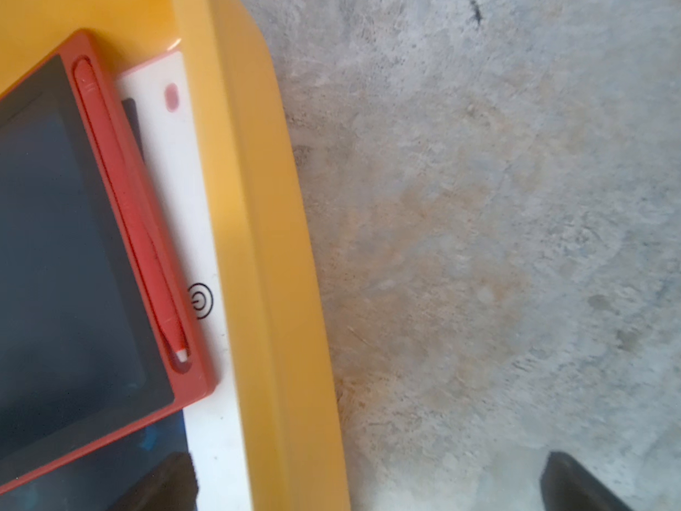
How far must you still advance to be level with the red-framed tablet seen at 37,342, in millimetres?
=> 59 millimetres
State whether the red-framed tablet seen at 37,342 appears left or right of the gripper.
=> Left
